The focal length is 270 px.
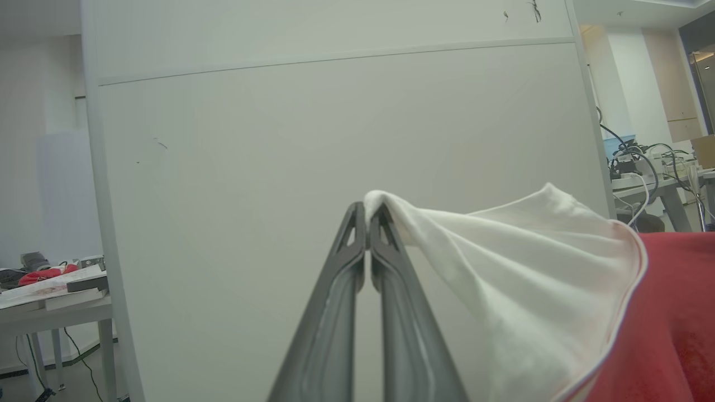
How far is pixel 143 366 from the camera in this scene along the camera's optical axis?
530mm

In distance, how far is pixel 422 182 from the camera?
61.5 centimetres

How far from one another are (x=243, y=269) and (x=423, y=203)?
0.410 m

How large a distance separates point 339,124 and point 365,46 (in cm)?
19.3

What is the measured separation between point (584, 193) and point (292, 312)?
2.426ft

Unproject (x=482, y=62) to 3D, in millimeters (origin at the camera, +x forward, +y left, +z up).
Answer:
(643, -298, 305)

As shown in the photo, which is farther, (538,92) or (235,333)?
(538,92)

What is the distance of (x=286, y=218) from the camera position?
57.7 centimetres

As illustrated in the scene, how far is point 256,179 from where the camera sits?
57.5 centimetres

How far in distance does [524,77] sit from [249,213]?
27.97 inches

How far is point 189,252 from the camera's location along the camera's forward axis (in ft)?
1.808

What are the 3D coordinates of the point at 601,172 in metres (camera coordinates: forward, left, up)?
(0.661, -0.607, 0.046)

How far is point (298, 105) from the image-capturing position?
59.4 cm

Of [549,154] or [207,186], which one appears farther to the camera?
[549,154]

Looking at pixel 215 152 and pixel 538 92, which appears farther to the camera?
pixel 538 92

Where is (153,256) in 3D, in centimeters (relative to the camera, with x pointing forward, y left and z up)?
(54.4, 41.4, -13.4)

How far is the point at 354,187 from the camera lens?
597 mm

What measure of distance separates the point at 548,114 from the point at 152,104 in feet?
2.946

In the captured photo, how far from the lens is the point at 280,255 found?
1.873ft

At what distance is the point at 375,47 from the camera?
0.620 meters

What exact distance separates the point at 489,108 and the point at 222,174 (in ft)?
2.030
